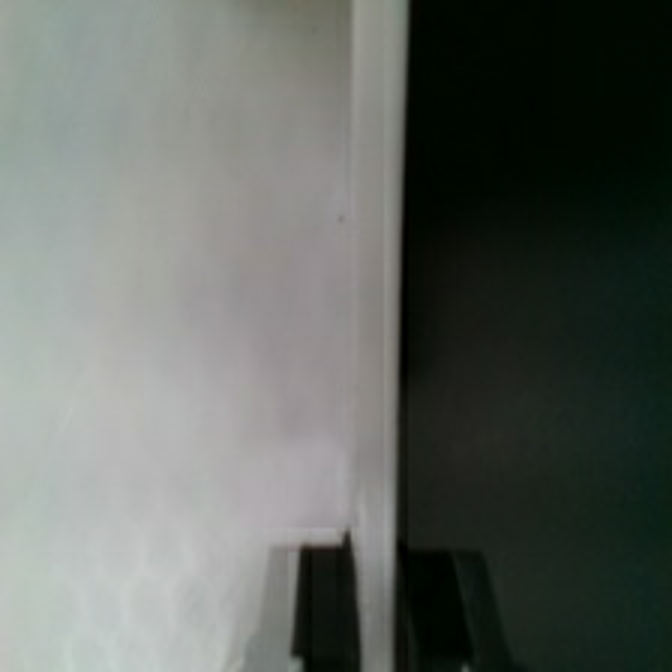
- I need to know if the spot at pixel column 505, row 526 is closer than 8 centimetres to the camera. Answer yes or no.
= No
